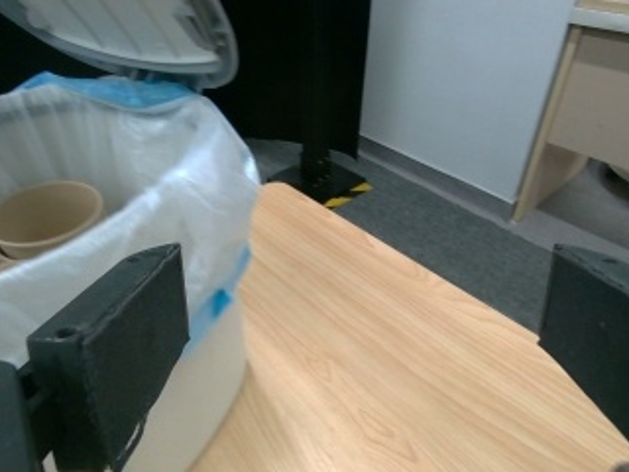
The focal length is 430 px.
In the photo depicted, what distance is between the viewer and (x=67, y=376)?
0.062 m

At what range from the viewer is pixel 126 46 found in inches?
11.28

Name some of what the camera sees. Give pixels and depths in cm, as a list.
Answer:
- bin (59, 256): 16.7 cm

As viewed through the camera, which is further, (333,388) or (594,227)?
(594,227)

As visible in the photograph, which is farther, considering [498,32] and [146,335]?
[498,32]

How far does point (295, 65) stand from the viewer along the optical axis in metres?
1.586

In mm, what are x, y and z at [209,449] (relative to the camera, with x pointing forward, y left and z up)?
(344, 84, -172)

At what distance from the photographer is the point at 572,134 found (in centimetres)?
130.1

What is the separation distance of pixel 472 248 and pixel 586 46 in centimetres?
67.7

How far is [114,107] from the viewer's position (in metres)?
0.303

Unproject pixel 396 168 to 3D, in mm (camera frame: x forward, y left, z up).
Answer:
(1863, -360, 298)

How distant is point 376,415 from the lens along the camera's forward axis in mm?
362

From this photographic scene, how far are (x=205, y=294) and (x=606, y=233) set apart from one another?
5.441 feet

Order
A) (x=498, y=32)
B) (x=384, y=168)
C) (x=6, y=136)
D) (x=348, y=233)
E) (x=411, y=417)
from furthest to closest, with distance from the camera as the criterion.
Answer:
(x=384, y=168)
(x=498, y=32)
(x=348, y=233)
(x=411, y=417)
(x=6, y=136)

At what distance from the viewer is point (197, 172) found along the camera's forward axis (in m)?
0.214

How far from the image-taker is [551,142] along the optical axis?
135.7 cm

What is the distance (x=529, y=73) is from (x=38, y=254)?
1.410 m

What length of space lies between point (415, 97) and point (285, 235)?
4.142 ft
